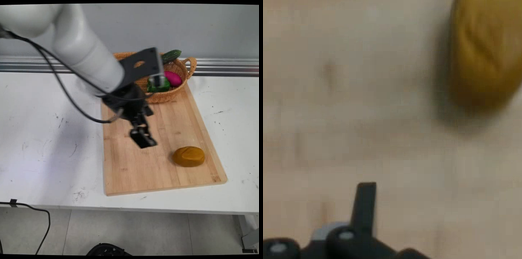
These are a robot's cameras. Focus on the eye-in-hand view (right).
Operator: Find the depth of the potato at (489, 37).
[A] 323 millimeters [B] 162 millimeters [C] 228 millimeters [D] 114 millimeters
Robot: A
Operator: From the camera, how far is the point at (467, 127)?
[A] 358 millimeters [B] 250 millimeters
Robot: A
Operator: Say the depth of the point at (512, 83).
[A] 190 millimeters [B] 564 millimeters [C] 327 millimeters
Robot: C
Operator: I want the one farther from the camera, the point at (504, 49) or the point at (281, 105).
[A] the point at (281, 105) [B] the point at (504, 49)
Robot: A
Operator: Work out how far the point at (297, 215) is from the camera's viewpoint.
[A] 184 millimeters [B] 361 millimeters [C] 258 millimeters [D] 506 millimeters
Robot: B
Operator: Given 690 millimeters, is the point at (454, 220) nearer the camera than that?
[A] No [B] Yes
Robot: B
